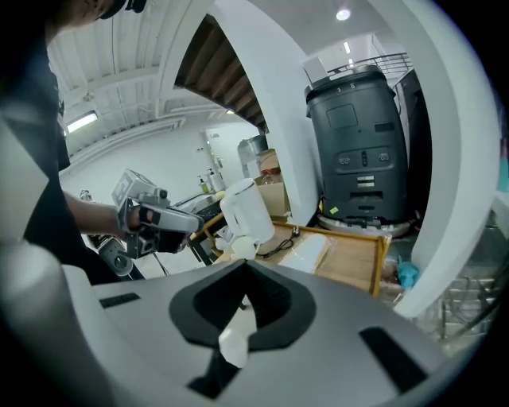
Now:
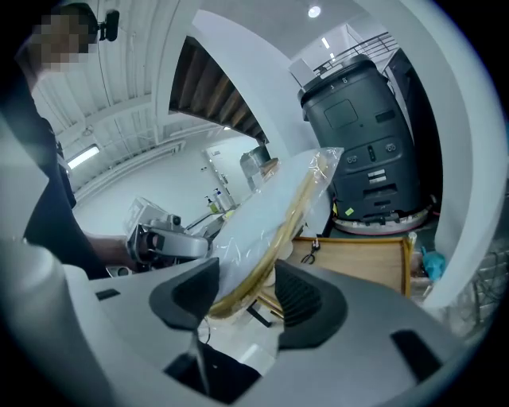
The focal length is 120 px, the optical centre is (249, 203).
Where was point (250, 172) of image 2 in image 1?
[246, 159]
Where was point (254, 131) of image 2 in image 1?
[257, 119]
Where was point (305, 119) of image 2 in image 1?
[308, 115]
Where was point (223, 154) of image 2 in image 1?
[221, 137]
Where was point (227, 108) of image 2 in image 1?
[233, 92]
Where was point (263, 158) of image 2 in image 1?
[261, 147]
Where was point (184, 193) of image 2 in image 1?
[176, 171]
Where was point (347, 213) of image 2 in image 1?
[331, 211]
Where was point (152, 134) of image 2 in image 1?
[153, 107]
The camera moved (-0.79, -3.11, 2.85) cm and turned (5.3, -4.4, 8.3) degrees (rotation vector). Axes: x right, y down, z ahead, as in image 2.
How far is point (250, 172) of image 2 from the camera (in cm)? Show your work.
Same point in image 1: (246, 159)
Lens distortion: small
With the camera's turn undone = (246, 159) rotated by (-5.3, 4.4, -8.3) degrees = (250, 171)
Parallax in y = 171 - 172 = -1 px, too small to triangulate
Depth ~ 205.4 cm
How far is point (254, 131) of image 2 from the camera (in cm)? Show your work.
Same point in image 1: (257, 119)
Lens distortion: too large to triangulate
Depth ~ 251.7 cm
